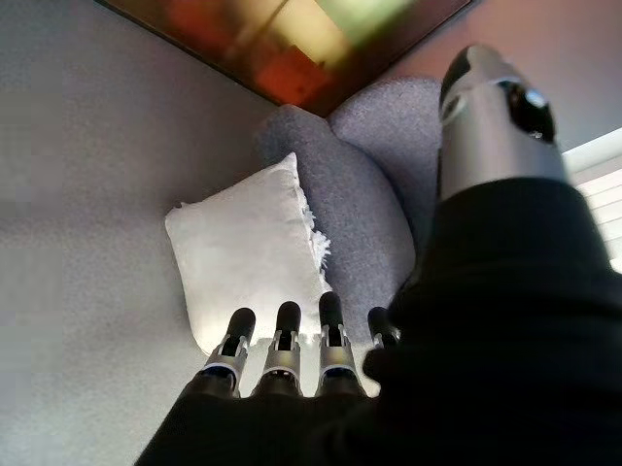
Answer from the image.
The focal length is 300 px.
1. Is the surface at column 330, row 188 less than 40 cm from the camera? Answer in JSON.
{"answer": false}
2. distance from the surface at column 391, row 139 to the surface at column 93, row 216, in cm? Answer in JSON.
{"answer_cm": 87.3}
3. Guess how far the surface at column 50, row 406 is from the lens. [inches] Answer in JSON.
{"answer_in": 19.9}
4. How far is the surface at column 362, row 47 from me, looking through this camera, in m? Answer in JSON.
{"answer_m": 1.324}
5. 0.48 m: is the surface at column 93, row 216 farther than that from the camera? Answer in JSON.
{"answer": true}
